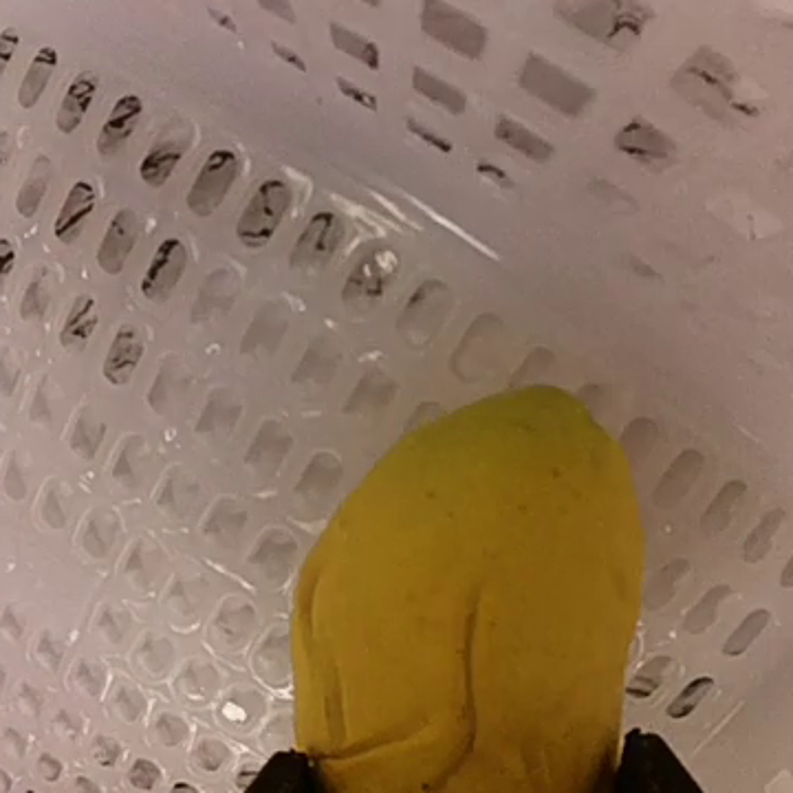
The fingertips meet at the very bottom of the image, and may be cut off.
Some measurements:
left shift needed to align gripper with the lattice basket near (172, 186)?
yes
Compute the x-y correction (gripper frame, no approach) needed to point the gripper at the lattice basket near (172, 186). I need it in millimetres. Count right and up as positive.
[-45, 68]
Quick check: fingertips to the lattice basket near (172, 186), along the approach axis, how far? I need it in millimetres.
56
